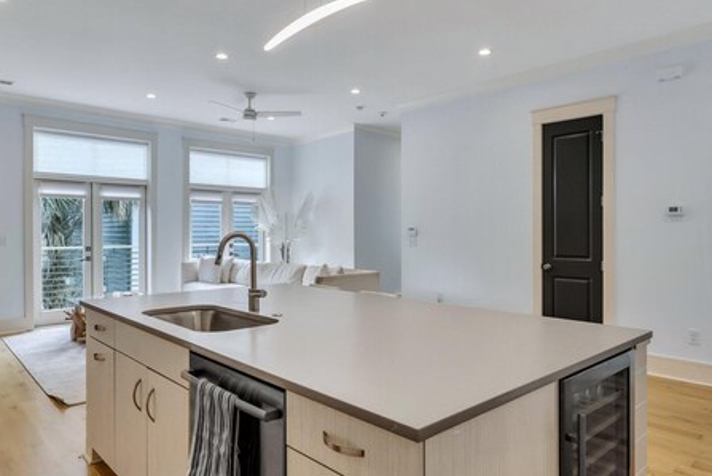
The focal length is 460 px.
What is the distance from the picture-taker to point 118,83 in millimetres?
4988

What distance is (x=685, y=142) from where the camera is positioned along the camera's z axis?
3.95 metres

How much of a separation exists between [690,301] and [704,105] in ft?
5.24

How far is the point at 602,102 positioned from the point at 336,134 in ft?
13.7

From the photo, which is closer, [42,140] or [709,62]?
[709,62]

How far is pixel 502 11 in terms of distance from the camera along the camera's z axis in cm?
346

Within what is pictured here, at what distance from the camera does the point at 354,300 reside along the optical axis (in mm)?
2505

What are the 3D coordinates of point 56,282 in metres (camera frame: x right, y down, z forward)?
(-3.93, 0.58, 5.91)

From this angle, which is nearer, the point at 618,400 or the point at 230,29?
the point at 618,400

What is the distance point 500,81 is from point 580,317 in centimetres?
259

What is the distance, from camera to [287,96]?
5636mm

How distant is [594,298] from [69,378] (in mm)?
4779

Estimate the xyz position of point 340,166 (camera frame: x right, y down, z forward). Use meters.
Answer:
(-0.27, -1.17, 7.53)

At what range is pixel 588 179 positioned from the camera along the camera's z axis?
453 cm

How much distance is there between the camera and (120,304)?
2344 mm

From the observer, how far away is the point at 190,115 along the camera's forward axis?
6.47 m

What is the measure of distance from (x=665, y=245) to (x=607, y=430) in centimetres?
318

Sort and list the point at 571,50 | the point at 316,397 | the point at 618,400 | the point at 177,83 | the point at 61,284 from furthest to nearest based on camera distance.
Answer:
the point at 61,284 → the point at 177,83 → the point at 571,50 → the point at 618,400 → the point at 316,397

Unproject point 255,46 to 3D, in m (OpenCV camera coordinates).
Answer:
(-0.90, -1.70, 4.06)

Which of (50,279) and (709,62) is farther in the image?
(50,279)

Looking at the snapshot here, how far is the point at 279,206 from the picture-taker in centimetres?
829

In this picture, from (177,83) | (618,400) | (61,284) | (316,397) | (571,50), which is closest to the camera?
(316,397)

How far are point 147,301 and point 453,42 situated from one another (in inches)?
127
